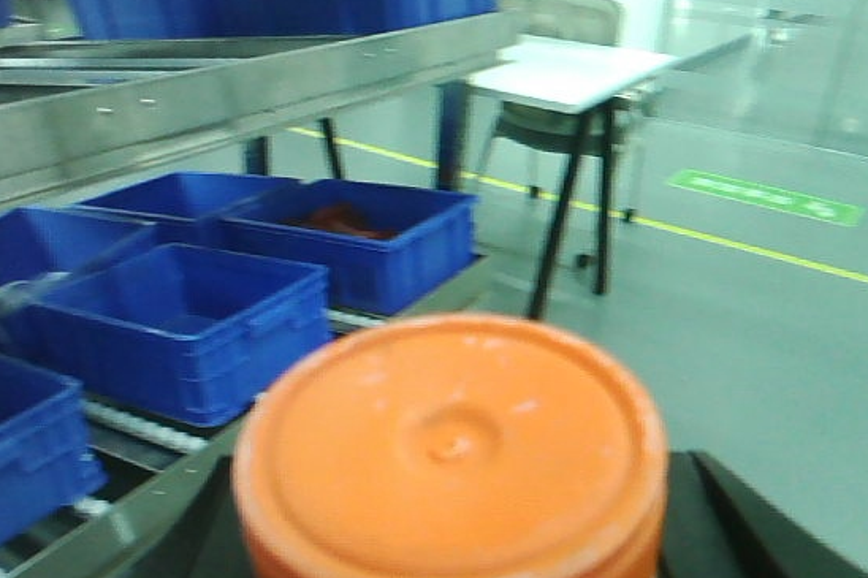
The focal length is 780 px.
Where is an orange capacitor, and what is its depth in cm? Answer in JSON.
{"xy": [450, 479], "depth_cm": 8.4}
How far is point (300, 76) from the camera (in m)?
1.021
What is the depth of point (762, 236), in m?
3.594
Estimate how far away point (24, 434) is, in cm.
97.6
